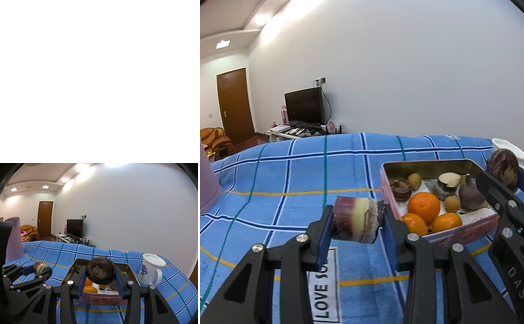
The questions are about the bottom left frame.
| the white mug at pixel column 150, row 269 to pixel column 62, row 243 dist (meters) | 0.41 |
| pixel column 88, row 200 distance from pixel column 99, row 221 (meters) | 0.69 |
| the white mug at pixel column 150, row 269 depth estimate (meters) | 0.20 |
